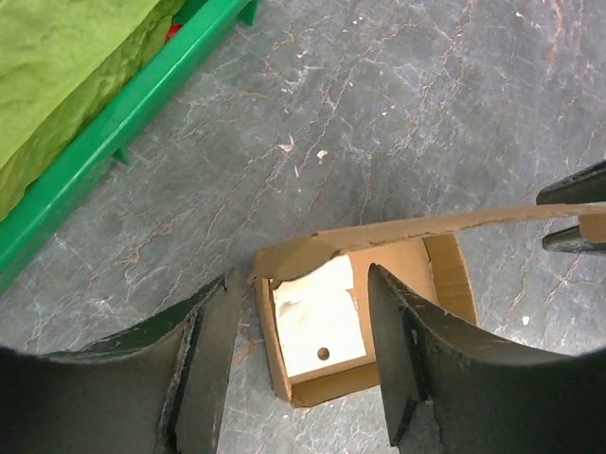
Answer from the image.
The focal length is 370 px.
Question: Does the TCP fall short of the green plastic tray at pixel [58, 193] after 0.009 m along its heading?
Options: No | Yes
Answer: Yes

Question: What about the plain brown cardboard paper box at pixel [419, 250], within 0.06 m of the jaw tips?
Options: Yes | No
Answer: No

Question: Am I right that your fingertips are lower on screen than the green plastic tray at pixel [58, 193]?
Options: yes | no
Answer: yes

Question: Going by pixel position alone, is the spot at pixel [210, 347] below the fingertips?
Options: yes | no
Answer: yes

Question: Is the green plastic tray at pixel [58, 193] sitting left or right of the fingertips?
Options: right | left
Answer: left

